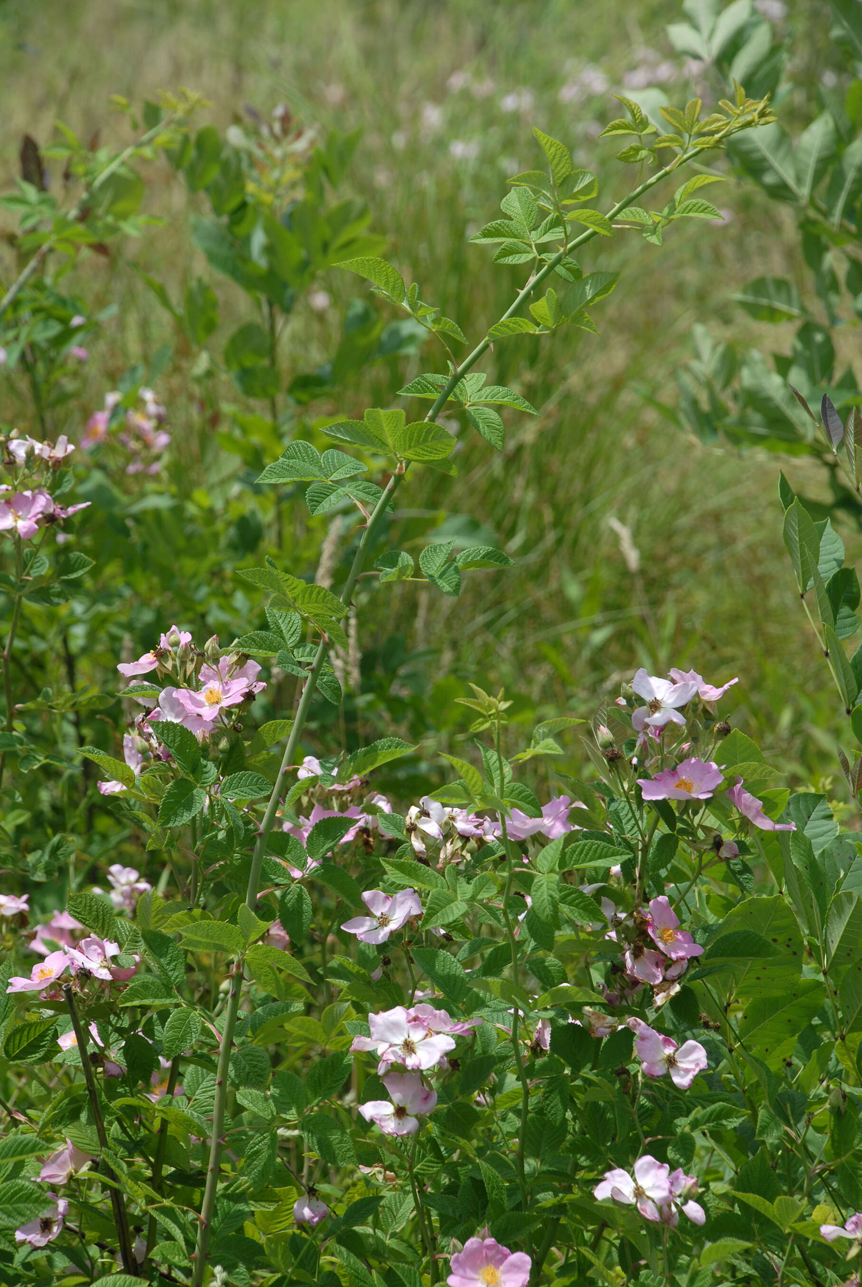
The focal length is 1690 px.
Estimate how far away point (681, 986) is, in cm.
110.6
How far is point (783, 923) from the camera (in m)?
1.129
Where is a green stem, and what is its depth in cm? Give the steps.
Pixel: (551, 268)
Opposite edges: (426, 417), (730, 129)
Span in the image = sqrt((730 - 426)^2 + (417 - 129)^2) = 419 px
Real span ≈ 28.1 cm
Distance = focal length * real span / span in the image = 1690 * 28.1 / 419 = 113.3 cm
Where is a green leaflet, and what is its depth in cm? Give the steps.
Pixel: (780, 1019)
Opposite edges: (749, 1048), (819, 981)
Span in the image = sqrt((819 - 749)^2 + (1048 - 981)^2) = 97 px
Real span ≈ 6.6 cm
Distance = focal length * real span / span in the image = 1690 * 6.6 / 97 = 115.0 cm
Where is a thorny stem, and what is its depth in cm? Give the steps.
Pixel: (514, 981)
Opposite edges: (499, 711), (530, 1247)
Span in the image = sqrt((530 - 499)^2 + (1247 - 711)^2) = 537 px
Real span ≈ 34.2 cm
Distance = focal length * real span / span in the image = 1690 * 34.2 / 537 = 107.6 cm
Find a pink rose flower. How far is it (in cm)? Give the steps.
Pixel: (404, 1040)
Opposite edges: (353, 1037), (453, 1049)
Span in the image = sqrt((453 - 353)^2 + (1049 - 1037)^2) = 101 px
Real span ≈ 6.3 cm
Distance = focal length * real span / span in the image = 1690 * 6.3 / 101 = 105.4 cm
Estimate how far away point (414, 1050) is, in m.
1.065
